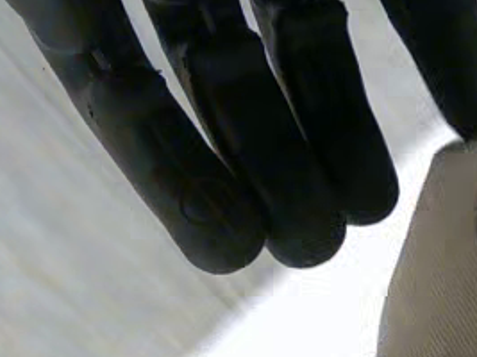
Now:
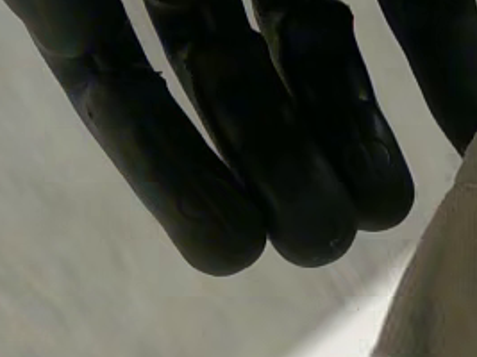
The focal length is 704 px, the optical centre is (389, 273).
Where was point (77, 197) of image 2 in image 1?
out of view
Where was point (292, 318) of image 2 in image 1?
[165, 330]
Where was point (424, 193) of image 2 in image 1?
hidden
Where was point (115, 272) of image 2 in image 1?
out of view
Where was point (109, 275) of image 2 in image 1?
out of view
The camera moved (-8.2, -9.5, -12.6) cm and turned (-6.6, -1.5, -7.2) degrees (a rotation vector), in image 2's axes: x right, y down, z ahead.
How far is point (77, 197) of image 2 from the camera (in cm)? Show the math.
Same point in image 1: out of view, so can't triangulate
Depth ≈ 64.5 cm
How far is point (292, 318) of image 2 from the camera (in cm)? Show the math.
Same point in image 1: (165, 330)
Lens distortion: small
Corrected for the turn = (165, 330) rotated by (6.6, 1.5, 7.2) degrees = (185, 222)
Disparity in x = 185 − 292 = -107 px
Pixels from centre = 185 − 389 = -204 px
Depth = (focal length × move right − pixels from centre × move ahead) ÷ disparity = (704 × (-8.2) − (-204) × (-12.6)) ÷ (-107) = (-5772.8 − 2570.4) ÷ (-107) = -8343.2 ÷ (-107) = 78.0 cm
